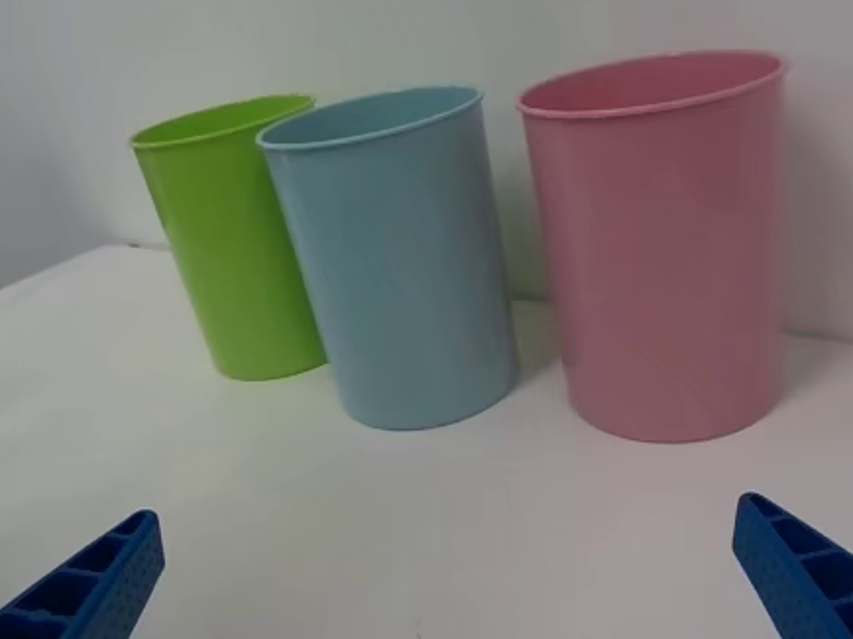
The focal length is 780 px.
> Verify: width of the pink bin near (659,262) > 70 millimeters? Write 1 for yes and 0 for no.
1
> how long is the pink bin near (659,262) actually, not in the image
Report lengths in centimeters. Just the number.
27.0
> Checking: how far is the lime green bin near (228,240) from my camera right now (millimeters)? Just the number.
642
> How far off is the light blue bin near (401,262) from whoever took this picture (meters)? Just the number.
0.523
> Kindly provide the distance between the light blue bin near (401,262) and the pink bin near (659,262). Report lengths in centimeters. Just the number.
16.9
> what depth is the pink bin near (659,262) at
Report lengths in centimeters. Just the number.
45.7
